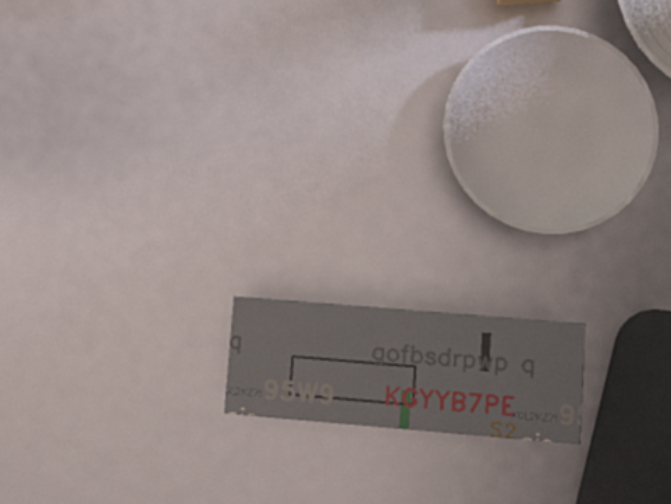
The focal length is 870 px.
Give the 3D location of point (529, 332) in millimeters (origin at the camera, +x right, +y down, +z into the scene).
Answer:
(106, 44, 489)

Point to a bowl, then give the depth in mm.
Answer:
[550, 130], 558 mm

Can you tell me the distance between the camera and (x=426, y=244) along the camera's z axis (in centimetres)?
55.8

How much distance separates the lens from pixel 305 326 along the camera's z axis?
0.488 m

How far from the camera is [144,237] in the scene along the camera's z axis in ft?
1.826

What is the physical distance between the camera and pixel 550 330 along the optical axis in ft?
1.604

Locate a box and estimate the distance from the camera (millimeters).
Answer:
(407, 369), 487 millimeters

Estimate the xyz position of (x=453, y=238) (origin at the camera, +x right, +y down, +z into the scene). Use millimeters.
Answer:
(74, -9, 558)

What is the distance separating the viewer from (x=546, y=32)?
0.541 metres

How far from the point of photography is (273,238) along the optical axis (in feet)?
1.828

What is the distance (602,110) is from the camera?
0.557 meters

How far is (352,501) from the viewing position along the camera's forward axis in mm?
547
